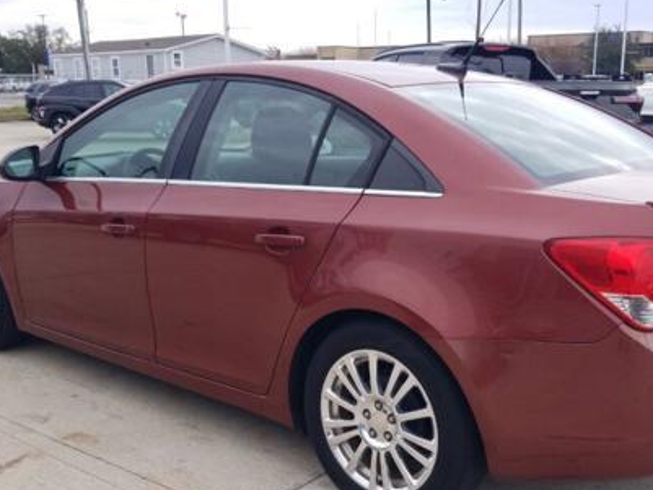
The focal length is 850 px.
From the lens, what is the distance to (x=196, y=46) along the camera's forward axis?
209 feet

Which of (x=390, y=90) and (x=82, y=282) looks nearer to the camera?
(x=390, y=90)

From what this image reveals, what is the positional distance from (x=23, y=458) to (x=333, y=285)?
161 centimetres

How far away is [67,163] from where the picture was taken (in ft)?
14.1

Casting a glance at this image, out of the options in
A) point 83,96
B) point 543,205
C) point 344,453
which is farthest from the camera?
point 83,96

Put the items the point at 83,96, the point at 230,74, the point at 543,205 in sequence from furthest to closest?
1. the point at 83,96
2. the point at 230,74
3. the point at 543,205

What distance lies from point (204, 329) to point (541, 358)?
59.8 inches

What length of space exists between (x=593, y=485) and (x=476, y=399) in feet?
3.19

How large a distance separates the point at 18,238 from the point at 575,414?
3.08 metres

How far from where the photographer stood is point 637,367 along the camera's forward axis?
7.95 ft

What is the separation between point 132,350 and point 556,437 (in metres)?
2.08

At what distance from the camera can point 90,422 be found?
3949 mm

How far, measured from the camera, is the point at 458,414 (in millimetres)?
2737

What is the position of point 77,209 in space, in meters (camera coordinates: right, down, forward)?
(-1.18, -0.17, 4.09)

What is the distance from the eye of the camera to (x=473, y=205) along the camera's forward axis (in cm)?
274

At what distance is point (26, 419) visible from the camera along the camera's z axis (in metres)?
3.99

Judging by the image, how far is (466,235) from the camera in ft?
8.84

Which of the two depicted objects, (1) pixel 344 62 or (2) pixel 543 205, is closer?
(2) pixel 543 205

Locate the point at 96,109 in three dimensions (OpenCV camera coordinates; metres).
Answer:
(-1.12, -0.66, 4.23)

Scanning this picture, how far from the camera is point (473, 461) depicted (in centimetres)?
278

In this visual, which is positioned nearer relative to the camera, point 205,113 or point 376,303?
point 376,303

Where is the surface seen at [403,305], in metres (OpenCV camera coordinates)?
(0.25, 0.20, 2.77)

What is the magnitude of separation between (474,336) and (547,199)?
0.48m
